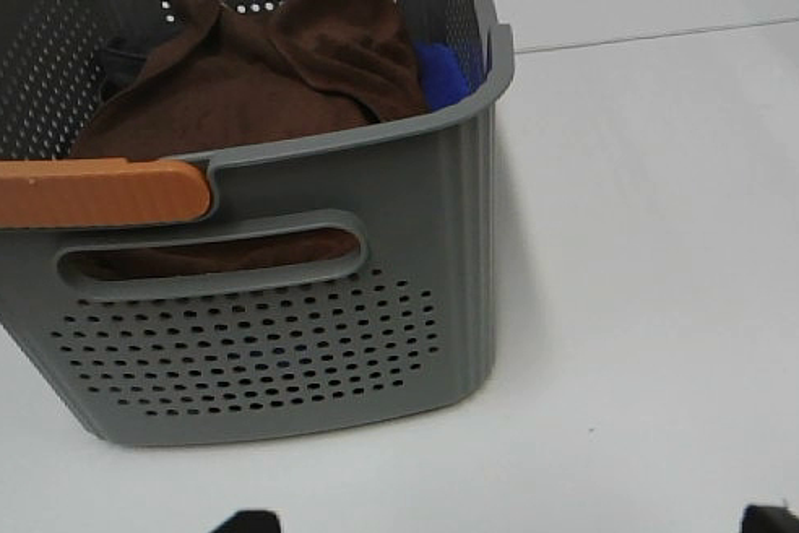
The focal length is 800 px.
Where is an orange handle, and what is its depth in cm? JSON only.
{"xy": [98, 192], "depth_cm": 28.4}
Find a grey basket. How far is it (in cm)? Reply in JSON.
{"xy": [265, 342], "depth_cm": 36.8}
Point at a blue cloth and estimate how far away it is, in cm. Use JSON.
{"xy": [444, 67], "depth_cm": 55.3}
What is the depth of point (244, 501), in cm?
41.2
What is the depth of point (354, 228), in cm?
31.9
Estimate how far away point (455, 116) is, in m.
0.30
